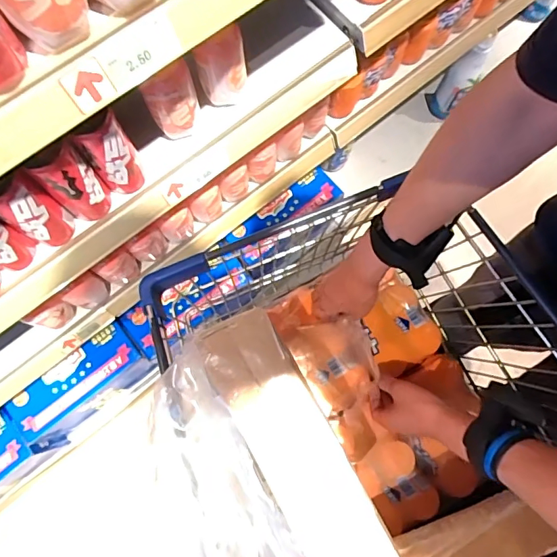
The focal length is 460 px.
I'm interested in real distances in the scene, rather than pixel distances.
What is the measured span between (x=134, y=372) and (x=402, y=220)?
2.475 ft

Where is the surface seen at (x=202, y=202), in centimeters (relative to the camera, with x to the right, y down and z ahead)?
(-13.0, -13.0, 77.8)

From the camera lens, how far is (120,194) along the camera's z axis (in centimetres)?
62.1

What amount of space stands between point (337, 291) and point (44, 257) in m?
0.386

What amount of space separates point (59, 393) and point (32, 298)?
1.383 feet

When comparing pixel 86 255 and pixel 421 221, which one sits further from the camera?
pixel 86 255

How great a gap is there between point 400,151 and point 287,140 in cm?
57.3

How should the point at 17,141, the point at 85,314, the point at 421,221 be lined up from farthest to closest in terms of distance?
the point at 85,314 → the point at 421,221 → the point at 17,141

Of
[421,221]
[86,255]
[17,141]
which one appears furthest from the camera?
[86,255]

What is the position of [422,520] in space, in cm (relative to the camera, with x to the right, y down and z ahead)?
(20.6, 34.8, 65.5)

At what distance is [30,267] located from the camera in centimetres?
59.5

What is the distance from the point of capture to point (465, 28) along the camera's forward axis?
0.959 meters

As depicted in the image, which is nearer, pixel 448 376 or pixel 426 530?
pixel 426 530

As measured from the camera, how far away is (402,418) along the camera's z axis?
1.879ft

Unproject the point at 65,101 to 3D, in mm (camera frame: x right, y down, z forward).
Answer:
(-183, -151, 391)

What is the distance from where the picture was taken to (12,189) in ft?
1.552

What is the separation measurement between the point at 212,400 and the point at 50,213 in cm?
31.8

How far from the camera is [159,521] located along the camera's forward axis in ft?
4.100

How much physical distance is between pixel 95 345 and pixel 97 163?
55.0 cm

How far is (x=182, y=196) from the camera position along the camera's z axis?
65.4 cm

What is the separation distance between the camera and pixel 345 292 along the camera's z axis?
579 millimetres

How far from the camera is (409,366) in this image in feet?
2.344

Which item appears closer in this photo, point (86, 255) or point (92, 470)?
point (86, 255)
